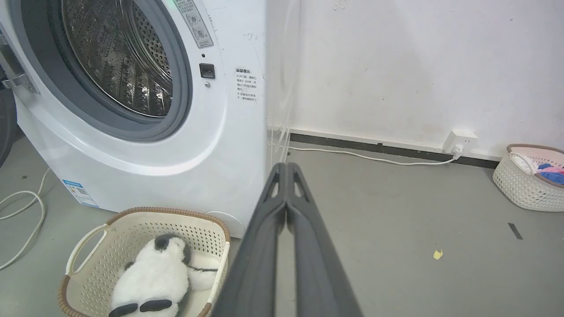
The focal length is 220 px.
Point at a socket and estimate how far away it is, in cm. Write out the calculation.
Position in the image: (463, 138)
Edge pixels: (446, 140), (477, 143)
Size in the image = sqrt((477 - 446)^2 + (143 - 140)^2) = 31 px
Physical size ≈ 11.5 cm
Distance = focal length * physical size / size in the image = 220 * 11.5 / 31 = 81.6 cm
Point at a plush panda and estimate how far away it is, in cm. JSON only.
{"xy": [151, 289], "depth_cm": 40.3}
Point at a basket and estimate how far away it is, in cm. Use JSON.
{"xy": [142, 223], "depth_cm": 53.2}
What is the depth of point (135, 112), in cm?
52.3
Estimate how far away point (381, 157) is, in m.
0.920
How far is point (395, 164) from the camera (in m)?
0.905
